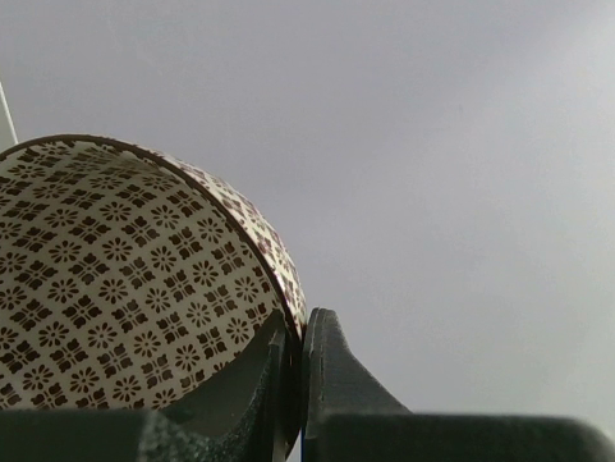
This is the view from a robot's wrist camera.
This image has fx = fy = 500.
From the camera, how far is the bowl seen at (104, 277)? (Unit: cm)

approx. 18.3 centimeters

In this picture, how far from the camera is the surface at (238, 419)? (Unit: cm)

approx. 6.9 centimeters

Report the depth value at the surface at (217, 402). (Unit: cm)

approx. 7.9 centimeters

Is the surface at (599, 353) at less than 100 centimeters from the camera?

yes

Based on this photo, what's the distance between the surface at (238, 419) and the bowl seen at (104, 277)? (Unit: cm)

approx. 13.1 centimeters

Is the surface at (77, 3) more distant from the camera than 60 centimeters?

no

